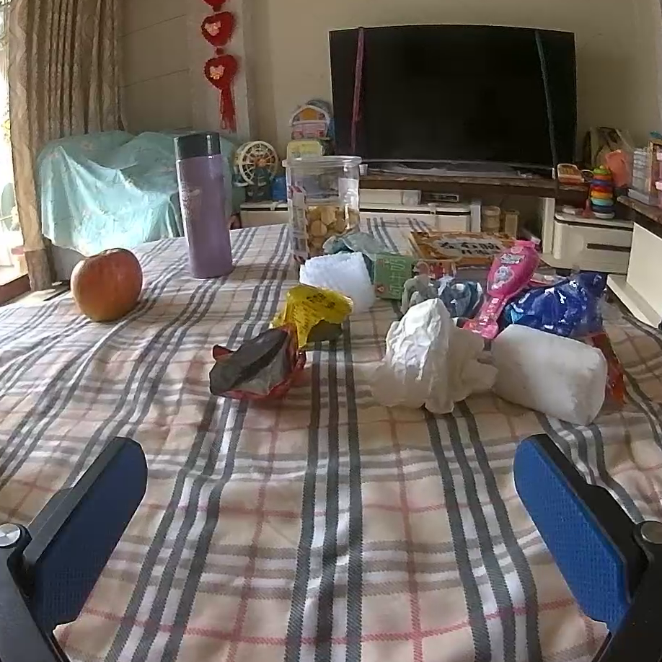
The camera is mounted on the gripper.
Query: Numbering the items starting from the image's left edge, which gets number 1, the yellow packet at <306, 308> or the purple flask?
Result: the purple flask
Query: In a Ken Burns effect going from the yellow packet at <306, 308> to the purple flask, does the view drift left or right?
Result: left
Query: If each object's y is its pixel distance from the top edge of the image, which is nearer zero, the snack jar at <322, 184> or the yellow packet at <306, 308>?
Result: the snack jar
